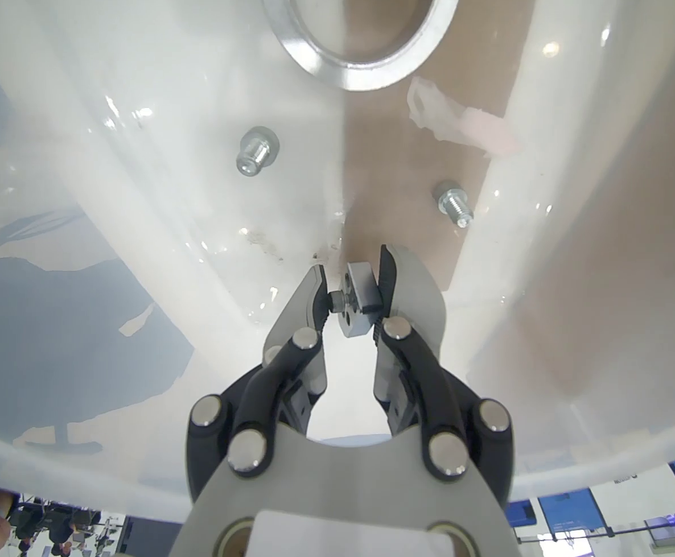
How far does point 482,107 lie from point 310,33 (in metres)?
0.064

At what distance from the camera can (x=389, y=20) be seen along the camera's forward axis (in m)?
0.073

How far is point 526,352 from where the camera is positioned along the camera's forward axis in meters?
0.163

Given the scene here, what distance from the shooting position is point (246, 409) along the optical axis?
69mm

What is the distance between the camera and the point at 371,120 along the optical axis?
3.72 inches

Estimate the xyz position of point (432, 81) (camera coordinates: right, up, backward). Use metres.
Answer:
(0.033, 0.067, -0.086)

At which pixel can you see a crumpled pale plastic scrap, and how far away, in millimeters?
[462,121], 96 millimeters

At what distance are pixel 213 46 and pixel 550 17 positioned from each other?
105mm

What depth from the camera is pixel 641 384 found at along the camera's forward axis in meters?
0.094

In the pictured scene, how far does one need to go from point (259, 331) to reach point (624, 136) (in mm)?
211

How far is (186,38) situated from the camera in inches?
2.94

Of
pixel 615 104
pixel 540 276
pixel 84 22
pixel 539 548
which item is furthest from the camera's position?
pixel 539 548

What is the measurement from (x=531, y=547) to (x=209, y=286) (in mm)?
4824

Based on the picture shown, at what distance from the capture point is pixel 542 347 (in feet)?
0.495

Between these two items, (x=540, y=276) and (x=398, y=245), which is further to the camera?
(x=540, y=276)

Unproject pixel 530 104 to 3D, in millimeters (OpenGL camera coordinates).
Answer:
(71, 64, -92)

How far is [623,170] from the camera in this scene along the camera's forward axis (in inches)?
4.12

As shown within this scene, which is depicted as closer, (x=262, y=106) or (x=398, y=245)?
(x=262, y=106)

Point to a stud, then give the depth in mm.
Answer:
[337, 302], 124 mm

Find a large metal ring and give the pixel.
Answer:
[358,37]
